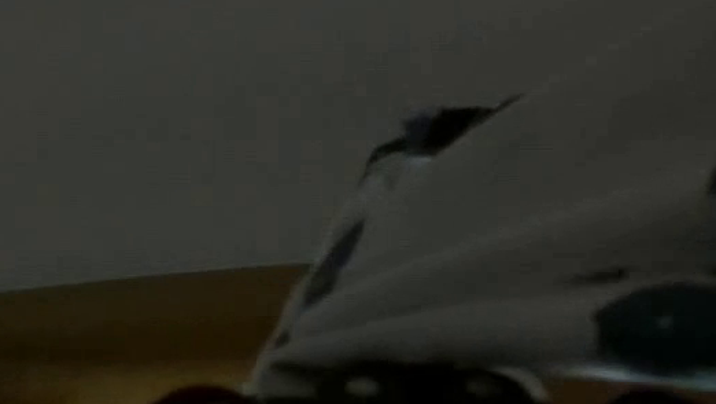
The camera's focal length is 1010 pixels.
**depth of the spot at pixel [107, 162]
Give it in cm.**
115.8cm, roughly.

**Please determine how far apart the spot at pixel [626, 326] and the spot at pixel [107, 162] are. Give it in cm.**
Somewhere around 109.1cm.

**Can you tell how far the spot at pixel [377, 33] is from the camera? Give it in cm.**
It's 119.0cm away.

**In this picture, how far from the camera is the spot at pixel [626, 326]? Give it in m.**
That's 0.118m.

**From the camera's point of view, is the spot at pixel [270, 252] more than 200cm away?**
No

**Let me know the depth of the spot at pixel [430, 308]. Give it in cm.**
The camera is 13.2cm from the spot at pixel [430, 308].

